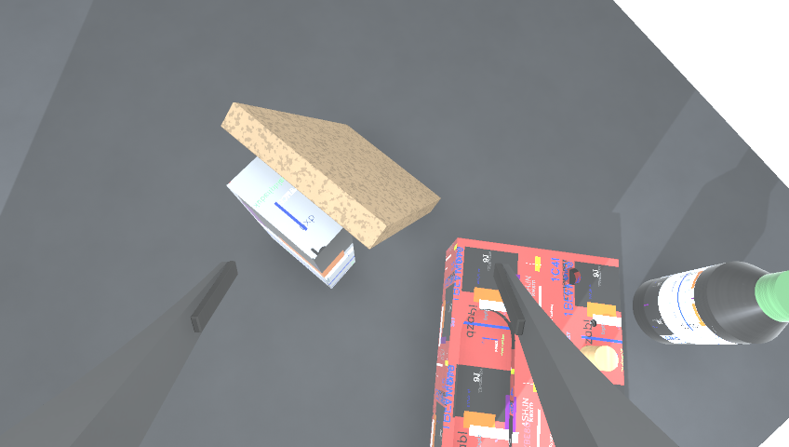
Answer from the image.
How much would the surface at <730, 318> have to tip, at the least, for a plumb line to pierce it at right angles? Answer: 57°.
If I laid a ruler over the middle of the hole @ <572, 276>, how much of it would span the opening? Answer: 0.013 metres.
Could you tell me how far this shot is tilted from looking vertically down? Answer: 17°.
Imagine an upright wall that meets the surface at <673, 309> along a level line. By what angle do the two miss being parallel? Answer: 0°.
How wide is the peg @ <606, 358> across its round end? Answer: 0.016 metres.
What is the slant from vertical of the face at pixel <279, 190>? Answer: 90°.
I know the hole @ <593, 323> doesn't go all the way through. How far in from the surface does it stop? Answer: 0.008 metres.
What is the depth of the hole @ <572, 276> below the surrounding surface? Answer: 0.008 metres.
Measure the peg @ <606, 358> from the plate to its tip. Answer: 0.021 metres.
